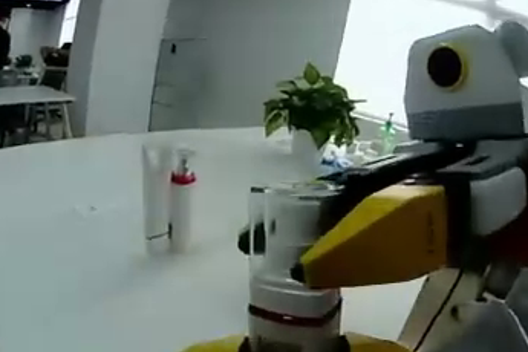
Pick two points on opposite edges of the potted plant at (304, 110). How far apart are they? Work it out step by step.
Actual span ≈ 33.6 cm
Edge pixels: (279, 92), (348, 143)
Apparent span = √((348 − 279)² + (143 − 92)²) = 86 px
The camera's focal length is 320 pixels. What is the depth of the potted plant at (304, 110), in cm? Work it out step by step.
Distance from the camera = focal length × actual span ÷ apparent span = 320 × 33.6 ÷ 86 = 125.0 cm
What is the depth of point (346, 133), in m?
1.236
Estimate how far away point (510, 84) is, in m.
0.125
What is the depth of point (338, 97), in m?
1.187
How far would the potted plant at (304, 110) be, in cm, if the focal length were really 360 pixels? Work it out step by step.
Distance from the camera = focal length × actual span ÷ apparent span = 360 × 33.6 ÷ 86 = 140.7 cm
